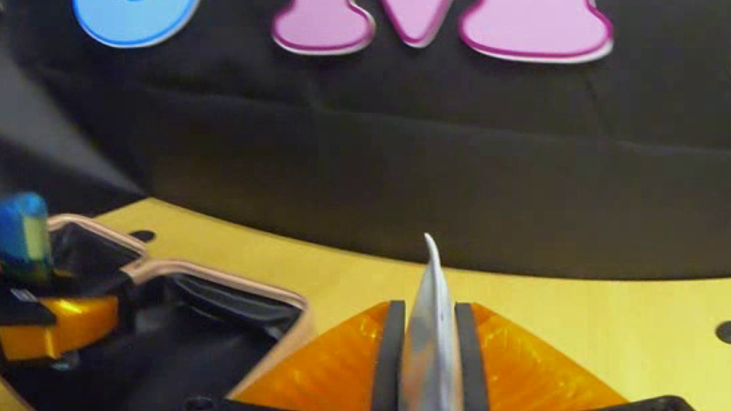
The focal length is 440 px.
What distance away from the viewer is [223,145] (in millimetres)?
573

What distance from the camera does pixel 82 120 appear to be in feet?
2.041

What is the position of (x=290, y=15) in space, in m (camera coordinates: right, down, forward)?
(-0.088, -0.230, 0.423)

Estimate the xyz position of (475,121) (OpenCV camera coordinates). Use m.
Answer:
(0.115, -0.099, 0.433)

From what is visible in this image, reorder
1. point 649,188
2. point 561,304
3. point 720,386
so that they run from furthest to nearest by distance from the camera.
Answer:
1. point 561,304
2. point 649,188
3. point 720,386

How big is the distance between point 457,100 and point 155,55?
1.374 ft

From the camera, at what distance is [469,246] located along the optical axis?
0.548 metres

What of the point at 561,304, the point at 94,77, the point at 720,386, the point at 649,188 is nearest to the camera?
the point at 720,386

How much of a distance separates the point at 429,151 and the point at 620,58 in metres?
0.237

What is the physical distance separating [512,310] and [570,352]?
4.05 inches

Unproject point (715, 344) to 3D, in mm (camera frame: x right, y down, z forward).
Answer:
(382, 217, 351)

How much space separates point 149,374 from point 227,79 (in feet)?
1.332

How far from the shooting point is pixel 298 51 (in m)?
0.445

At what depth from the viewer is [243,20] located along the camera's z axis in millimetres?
447

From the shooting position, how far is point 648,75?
1.124 ft

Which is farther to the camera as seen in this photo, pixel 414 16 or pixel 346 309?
pixel 346 309

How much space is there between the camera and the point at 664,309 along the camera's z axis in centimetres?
43.8

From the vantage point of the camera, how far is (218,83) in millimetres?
510

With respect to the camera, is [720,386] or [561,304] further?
[561,304]

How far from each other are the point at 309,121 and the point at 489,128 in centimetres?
21.1

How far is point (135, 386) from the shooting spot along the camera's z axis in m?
0.362

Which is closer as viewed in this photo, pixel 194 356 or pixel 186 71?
pixel 194 356

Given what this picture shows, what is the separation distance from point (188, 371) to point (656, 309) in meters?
0.543
